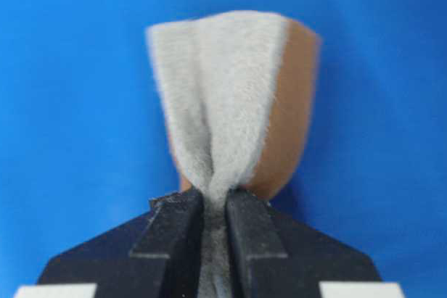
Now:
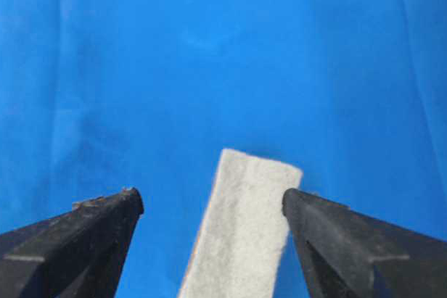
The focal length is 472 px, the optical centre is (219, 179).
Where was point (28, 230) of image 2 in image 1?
on the gripper
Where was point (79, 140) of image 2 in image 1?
out of view
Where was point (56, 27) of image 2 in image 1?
out of view
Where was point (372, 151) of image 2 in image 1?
out of view
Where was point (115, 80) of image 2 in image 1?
out of view
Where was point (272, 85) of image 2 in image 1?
out of view
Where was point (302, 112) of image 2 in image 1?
out of view
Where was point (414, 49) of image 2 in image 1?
out of view
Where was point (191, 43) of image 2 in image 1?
out of view
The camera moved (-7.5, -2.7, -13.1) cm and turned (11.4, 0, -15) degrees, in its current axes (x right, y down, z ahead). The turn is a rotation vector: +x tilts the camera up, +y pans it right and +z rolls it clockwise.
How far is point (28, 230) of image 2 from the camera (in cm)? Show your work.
Match in image 1: it moves with the camera, so can't triangulate
Depth ~ 10.3 cm
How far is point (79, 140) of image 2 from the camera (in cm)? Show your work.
Match in image 1: out of view, so can't triangulate
Depth ~ 35.3 cm
